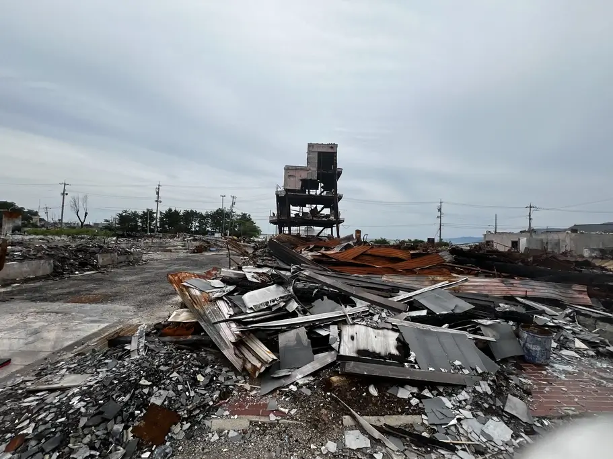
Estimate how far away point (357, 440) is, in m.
2.324
